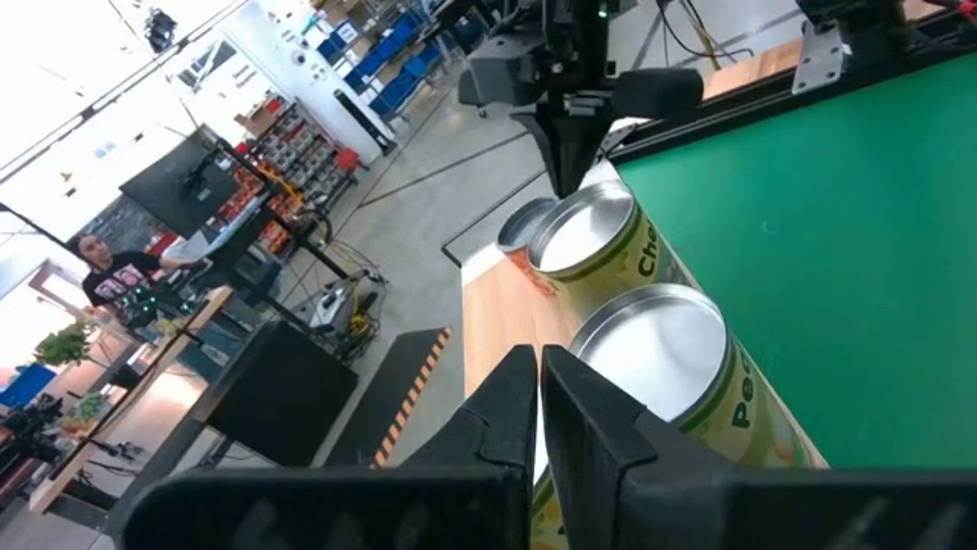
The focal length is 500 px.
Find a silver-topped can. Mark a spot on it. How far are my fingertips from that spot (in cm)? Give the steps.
Where the fingertips would meet: pixel (538, 366), depth ≈ 11.0 cm
Silver-topped can: pixel (657, 342), depth ≈ 18.6 cm
Ahead = object depth - fingertip depth = 18.6 - 11.0 = 7.6 cm
Right of the fingertips ≈ 5.2 cm
Down from the fingertips ≈ 0.5 cm
Distance = √(ahead² + right² + down²) = √(7.6² + 5.2² + 0.5²) = 9.2 cm
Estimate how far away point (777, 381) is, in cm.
40.2
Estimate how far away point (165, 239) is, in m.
3.193
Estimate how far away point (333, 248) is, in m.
4.054
